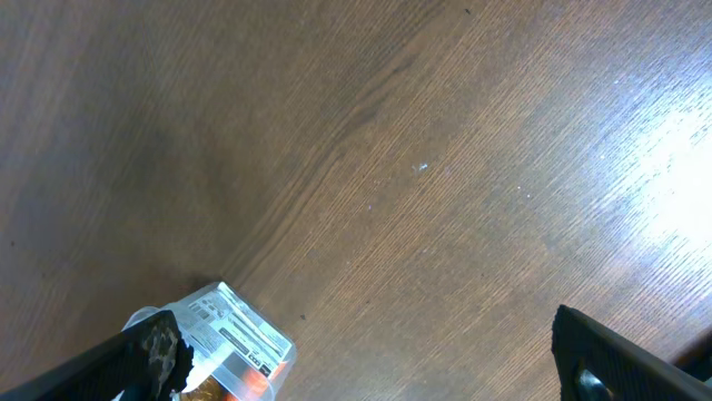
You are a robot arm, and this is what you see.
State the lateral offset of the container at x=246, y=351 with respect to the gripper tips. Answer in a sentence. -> The side-to-side move that centers the gripper on the container is 8.9 centimeters to the left.
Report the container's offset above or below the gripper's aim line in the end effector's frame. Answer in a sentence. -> The up/down offset of the container from the tool axis, in the gripper's own frame, is 16.6 centimeters down.
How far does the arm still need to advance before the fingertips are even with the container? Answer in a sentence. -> The axial distance from the jaws to the container is 14.5 centimeters.
